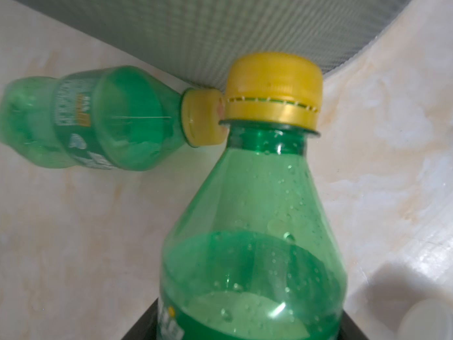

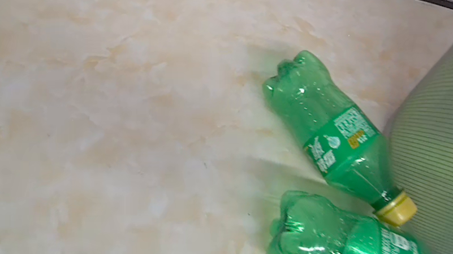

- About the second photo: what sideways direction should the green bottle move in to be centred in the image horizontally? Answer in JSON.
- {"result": "left"}
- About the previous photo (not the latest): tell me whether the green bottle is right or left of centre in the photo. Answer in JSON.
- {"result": "left"}
